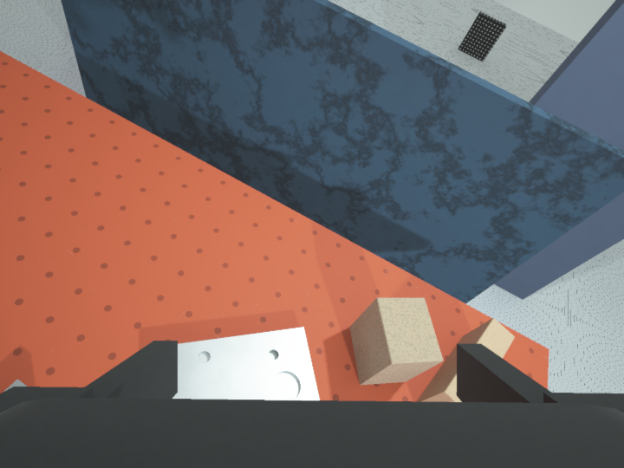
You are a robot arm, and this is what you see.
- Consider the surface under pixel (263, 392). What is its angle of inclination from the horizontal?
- 0°.
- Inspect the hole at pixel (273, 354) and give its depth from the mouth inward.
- 0.008 meters.
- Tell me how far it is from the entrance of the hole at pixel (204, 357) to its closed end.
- 0.005 meters.
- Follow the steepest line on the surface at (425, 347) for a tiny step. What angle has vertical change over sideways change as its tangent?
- 0°.
